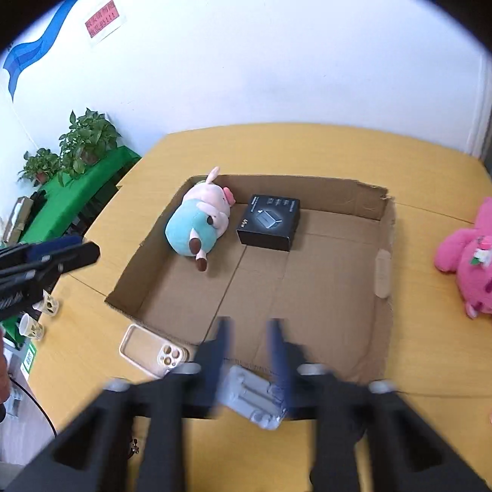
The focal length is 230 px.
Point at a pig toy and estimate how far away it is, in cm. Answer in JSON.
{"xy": [199, 223], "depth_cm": 37.6}
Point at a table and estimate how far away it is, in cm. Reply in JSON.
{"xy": [324, 151], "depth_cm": 56.1}
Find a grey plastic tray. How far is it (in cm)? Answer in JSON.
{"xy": [252, 397], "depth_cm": 26.8}
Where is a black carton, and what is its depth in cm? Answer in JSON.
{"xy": [269, 221], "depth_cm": 39.3}
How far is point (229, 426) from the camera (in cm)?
26.2
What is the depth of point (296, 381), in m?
0.072
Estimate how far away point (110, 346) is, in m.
0.372
